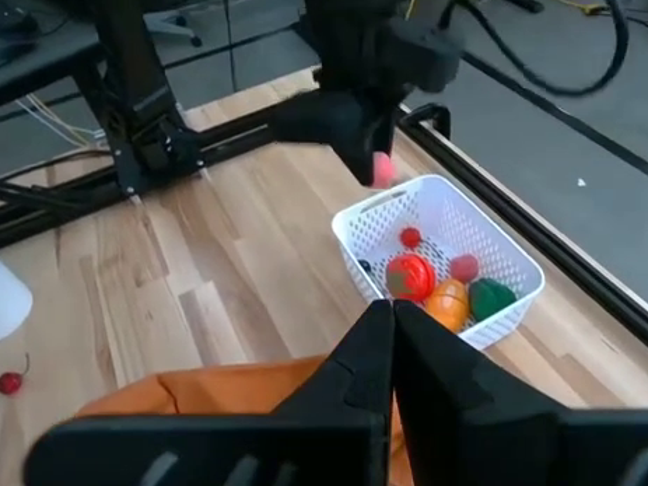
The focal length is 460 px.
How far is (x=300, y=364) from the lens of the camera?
0.459 metres

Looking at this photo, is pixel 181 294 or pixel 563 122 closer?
pixel 181 294

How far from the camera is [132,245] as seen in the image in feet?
2.076

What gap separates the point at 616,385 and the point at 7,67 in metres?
1.121

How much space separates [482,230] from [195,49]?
9.688 feet

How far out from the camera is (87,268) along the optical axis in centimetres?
61.5

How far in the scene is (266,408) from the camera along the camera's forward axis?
43.0 cm

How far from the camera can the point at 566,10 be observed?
9.142 feet

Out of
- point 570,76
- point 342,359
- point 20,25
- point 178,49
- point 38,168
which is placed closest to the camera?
point 342,359

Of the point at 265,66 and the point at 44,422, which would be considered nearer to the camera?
the point at 44,422

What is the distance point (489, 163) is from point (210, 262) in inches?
63.83

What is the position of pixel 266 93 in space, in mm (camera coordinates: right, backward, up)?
(-104, -849, 277)

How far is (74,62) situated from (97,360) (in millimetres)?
699

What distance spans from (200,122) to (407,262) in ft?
1.644

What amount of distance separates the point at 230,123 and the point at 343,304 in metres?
0.402

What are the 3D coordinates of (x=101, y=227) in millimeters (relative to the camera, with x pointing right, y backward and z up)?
(-313, -664, 22)

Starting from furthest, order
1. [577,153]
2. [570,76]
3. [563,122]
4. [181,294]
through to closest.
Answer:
[570,76] → [563,122] → [577,153] → [181,294]

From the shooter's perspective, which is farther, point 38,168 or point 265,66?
point 265,66

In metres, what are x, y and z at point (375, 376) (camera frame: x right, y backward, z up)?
(0.008, -0.068, -0.020)

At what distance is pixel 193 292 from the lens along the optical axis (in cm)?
56.5

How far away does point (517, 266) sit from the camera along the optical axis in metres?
0.448

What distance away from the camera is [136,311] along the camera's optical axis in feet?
1.828

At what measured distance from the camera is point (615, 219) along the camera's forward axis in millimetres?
1632
